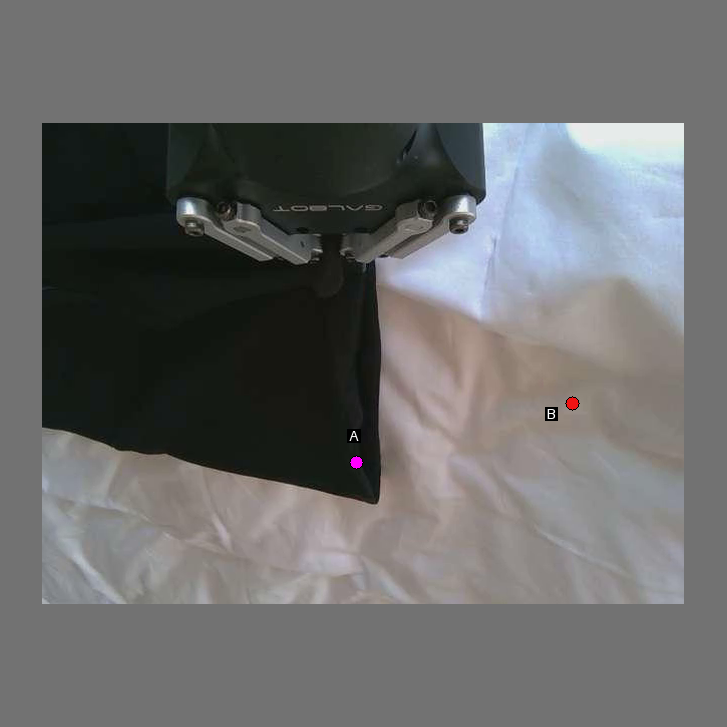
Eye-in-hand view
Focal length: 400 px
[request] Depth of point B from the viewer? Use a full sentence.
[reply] Point B appears at a camera distance of 9.9in.
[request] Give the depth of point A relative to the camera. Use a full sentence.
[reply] From the viewpoint of this photo, point A is 12.4in away.
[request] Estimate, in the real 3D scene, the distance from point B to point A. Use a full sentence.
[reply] The segment joining point B and point A has a length of 6.4in.
